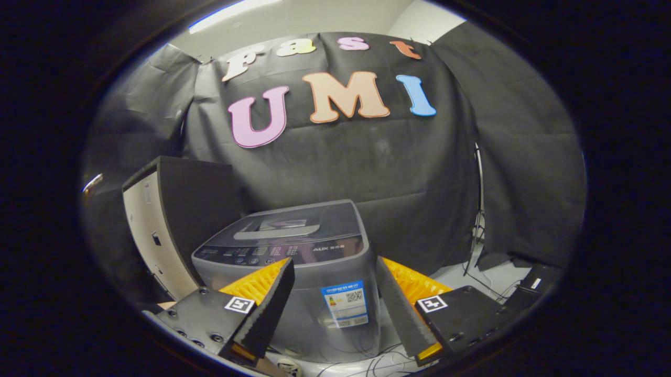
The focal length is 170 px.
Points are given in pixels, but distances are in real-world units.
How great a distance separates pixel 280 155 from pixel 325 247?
1.741 feet

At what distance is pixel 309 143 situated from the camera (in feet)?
2.100

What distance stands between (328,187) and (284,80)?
60.6 centimetres

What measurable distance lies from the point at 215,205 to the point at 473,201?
3.756ft

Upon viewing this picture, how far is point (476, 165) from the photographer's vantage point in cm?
72.4

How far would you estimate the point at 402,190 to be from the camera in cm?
68.0

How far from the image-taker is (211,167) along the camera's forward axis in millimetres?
385

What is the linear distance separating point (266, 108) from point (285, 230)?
0.612m

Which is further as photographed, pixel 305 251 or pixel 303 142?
pixel 303 142

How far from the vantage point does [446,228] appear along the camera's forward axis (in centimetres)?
73.3

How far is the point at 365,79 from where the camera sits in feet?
1.951

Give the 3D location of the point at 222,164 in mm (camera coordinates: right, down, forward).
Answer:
(-376, -113, 451)

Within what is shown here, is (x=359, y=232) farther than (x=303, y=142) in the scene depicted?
No

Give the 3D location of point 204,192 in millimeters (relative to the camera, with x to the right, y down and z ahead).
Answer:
(-345, -7, 340)

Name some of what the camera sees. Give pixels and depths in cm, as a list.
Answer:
- thin stand pole [479,211]: 79.2 cm
- grey top-loading washing machine [299,262]: 20.5 cm

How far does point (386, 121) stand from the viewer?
64.4cm

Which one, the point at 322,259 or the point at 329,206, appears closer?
the point at 322,259

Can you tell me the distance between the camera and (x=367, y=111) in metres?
0.626
